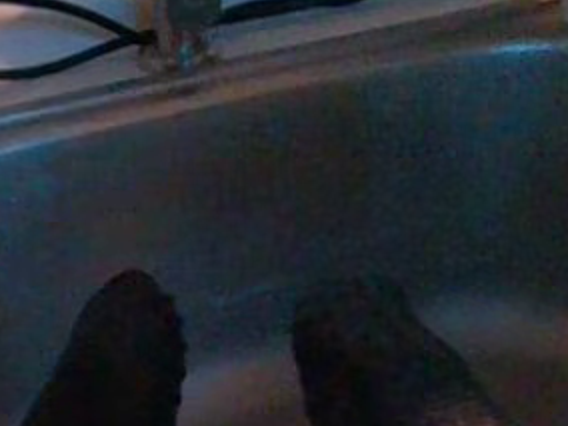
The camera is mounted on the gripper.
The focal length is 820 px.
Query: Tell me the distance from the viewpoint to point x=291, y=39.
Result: 44.3cm
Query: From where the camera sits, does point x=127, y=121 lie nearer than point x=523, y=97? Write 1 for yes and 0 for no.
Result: 1
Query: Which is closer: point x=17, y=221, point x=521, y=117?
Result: Point x=17, y=221
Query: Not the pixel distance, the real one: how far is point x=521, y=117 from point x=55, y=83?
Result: 23.9cm
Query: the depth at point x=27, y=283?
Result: 35.6cm
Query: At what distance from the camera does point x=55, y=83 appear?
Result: 39.8cm
